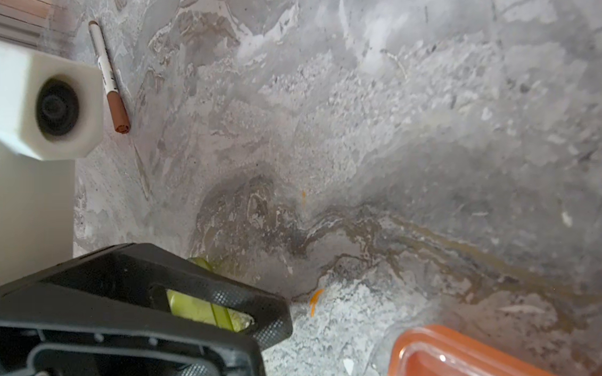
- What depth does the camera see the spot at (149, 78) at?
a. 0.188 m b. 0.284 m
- b
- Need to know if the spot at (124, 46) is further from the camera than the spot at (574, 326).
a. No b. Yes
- b
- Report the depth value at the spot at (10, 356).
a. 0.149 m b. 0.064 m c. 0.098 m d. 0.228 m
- c
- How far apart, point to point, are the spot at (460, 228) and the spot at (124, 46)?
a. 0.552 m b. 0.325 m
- b
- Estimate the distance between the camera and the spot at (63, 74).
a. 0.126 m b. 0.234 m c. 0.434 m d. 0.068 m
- a
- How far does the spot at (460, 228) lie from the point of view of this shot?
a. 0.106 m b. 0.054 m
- a
